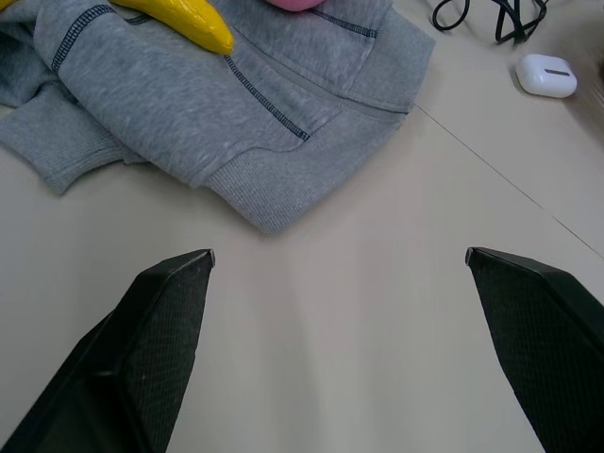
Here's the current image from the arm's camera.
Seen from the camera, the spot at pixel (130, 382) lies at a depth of 5.8 centimeters.
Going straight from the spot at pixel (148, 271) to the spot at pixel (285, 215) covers 12.5 centimeters.
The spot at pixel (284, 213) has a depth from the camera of 19.9 centimeters.
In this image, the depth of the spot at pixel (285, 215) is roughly 19.9 centimeters.
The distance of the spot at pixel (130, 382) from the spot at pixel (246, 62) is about 24.4 centimeters.
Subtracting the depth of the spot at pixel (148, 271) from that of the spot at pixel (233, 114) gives 13.0 centimeters.
